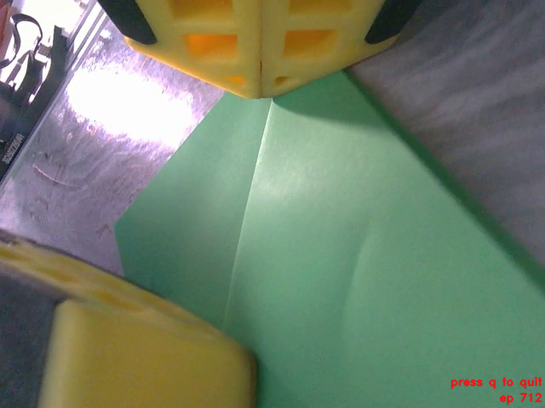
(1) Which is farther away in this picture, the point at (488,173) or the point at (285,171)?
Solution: the point at (285,171)
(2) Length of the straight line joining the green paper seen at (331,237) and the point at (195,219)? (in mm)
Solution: 48 millimetres or so.
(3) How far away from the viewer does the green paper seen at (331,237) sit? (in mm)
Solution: Depth: 65 millimetres.
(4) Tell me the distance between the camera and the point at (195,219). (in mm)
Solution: It's roughly 100 millimetres from the lens.
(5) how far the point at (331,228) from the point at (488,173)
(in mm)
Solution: That's roughly 28 millimetres.
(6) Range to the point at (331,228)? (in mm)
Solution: Close to 66 millimetres.
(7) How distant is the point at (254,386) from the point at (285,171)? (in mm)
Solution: 47 millimetres
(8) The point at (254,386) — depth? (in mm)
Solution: About 69 millimetres.
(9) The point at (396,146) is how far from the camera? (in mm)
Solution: Roughly 61 millimetres from the viewpoint.
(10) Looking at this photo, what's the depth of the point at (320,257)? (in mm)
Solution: 66 millimetres, roughly.
